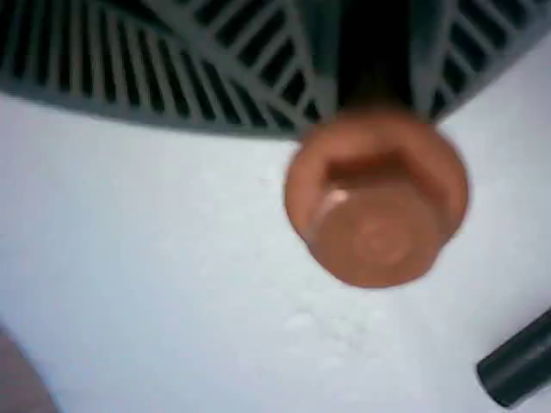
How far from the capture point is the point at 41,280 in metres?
0.206

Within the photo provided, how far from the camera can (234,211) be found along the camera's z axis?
23.3cm

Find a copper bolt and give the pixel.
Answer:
(376,202)

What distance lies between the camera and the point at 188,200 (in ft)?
0.755

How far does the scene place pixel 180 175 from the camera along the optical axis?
233mm

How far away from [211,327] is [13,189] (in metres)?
0.131

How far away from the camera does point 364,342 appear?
238 mm

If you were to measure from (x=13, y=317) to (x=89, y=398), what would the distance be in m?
0.057

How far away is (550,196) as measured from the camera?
26.7cm

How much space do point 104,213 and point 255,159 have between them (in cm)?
9.3

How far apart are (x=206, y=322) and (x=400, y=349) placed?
0.122m

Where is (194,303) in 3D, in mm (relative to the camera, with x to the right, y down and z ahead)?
(-40, 57, 220)

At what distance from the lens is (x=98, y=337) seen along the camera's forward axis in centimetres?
20.6

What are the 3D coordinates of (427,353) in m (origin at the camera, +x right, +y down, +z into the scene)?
(0.101, 0.095, 0.247)

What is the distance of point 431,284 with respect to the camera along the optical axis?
251 mm

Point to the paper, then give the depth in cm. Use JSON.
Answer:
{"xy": [172, 258], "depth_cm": 22.2}
